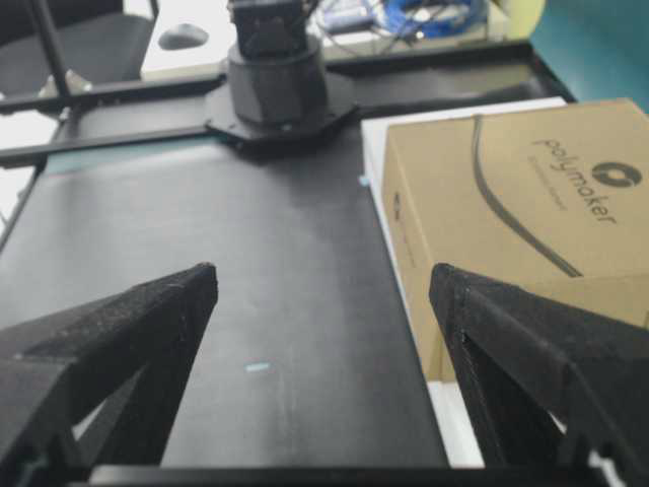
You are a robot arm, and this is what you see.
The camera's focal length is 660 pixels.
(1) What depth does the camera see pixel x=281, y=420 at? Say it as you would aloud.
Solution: forty-two centimetres
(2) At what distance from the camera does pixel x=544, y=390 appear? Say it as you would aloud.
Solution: nine centimetres
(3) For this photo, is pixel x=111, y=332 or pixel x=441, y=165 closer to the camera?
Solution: pixel x=111, y=332
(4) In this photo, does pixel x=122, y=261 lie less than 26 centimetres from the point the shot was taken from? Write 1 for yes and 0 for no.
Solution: 0
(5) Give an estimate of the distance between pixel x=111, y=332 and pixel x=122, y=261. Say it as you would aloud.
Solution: fifty centimetres
